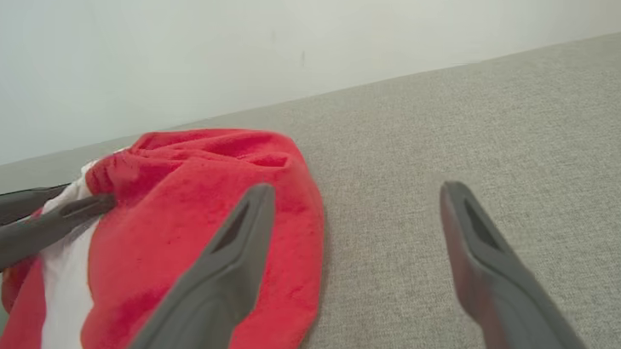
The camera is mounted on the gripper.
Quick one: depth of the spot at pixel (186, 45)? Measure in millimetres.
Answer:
639
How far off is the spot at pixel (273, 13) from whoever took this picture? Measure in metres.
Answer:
0.597
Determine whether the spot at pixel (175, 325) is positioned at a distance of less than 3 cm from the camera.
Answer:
No
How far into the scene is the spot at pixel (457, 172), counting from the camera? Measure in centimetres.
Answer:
26.3
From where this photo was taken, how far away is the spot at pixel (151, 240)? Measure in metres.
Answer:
0.225
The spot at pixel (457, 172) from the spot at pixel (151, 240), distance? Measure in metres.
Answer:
0.183
